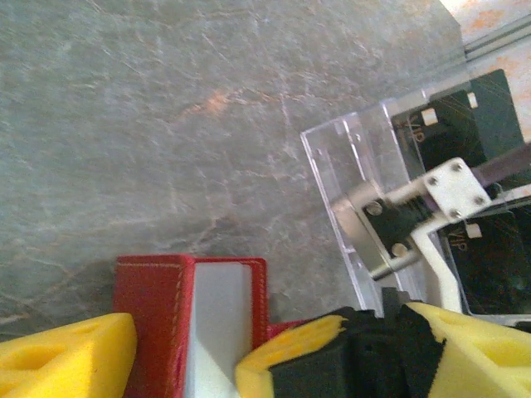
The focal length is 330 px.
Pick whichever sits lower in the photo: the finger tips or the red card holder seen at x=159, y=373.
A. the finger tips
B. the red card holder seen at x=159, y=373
B. the red card holder seen at x=159, y=373
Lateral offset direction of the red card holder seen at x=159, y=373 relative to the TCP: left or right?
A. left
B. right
A. left
